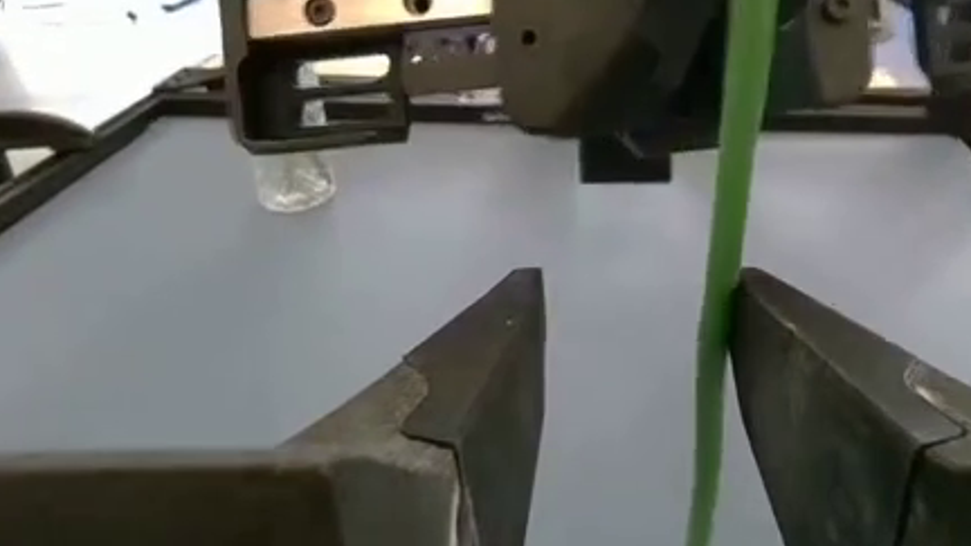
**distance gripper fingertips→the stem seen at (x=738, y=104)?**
About 3.4 centimetres straight-line.

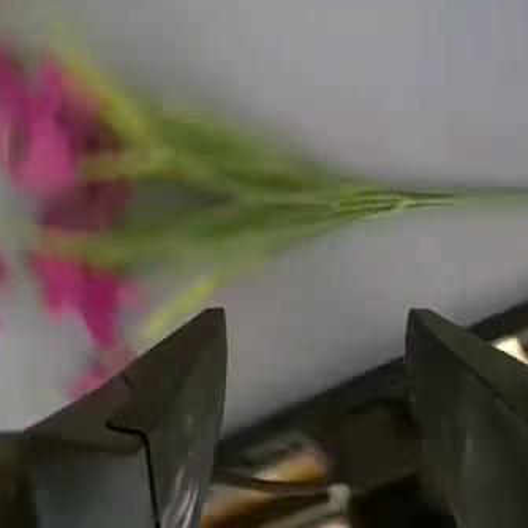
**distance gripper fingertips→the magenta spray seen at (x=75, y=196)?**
About 15.2 centimetres straight-line.

